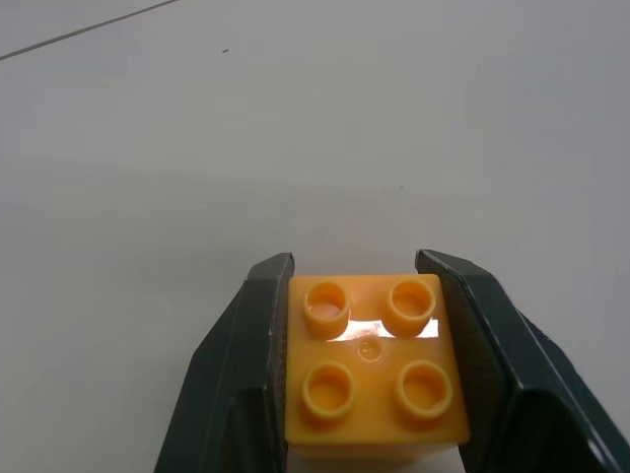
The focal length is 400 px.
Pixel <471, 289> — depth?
around 73 mm
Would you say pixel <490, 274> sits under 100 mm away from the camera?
yes
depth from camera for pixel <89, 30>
around 210 mm
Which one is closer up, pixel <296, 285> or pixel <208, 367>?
pixel <208, 367>
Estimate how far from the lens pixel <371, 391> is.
around 71 mm
